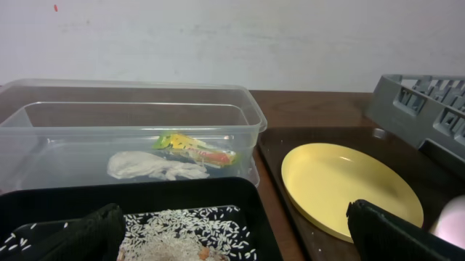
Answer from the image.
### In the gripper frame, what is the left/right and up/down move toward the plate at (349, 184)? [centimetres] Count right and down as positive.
+17.1, +15.3

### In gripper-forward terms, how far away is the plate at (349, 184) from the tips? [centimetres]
20.8

